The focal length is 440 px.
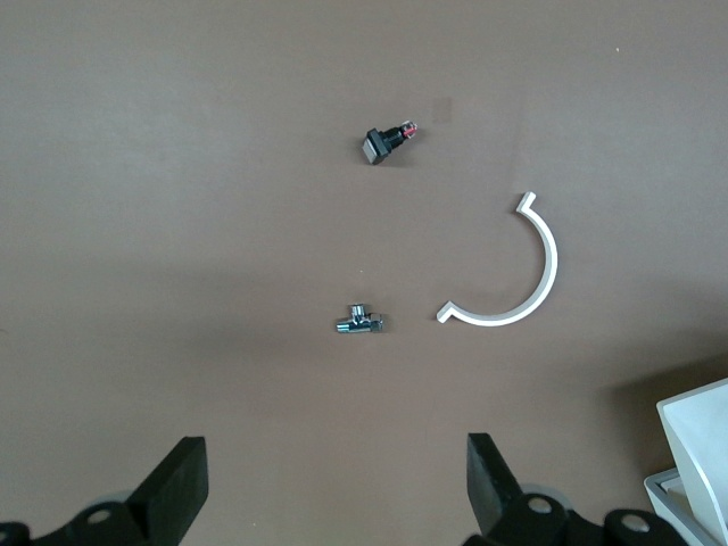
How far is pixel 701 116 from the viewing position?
1.711 feet

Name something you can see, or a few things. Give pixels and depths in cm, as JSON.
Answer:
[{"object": "small metal fitting", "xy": [363, 321], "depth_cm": 57.3}, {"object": "white curved strip", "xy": [551, 266], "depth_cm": 54.8}]

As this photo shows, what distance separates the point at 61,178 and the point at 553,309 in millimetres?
673

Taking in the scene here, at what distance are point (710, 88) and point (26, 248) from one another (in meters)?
0.90

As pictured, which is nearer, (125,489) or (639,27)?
(639,27)

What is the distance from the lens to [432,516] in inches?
24.84

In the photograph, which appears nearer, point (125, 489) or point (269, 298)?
point (269, 298)

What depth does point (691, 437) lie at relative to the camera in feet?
1.62

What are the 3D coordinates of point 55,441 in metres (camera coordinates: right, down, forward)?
(-0.462, 0.243, 0.646)

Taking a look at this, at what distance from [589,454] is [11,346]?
828mm

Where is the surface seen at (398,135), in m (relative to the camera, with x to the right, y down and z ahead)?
(0.037, -0.169, 0.524)

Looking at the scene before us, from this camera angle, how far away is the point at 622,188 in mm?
541

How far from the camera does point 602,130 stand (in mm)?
532

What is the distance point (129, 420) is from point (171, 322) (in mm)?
165

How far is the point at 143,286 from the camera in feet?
1.97

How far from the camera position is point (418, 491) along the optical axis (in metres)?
0.62

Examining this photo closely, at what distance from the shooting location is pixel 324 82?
1.781 feet
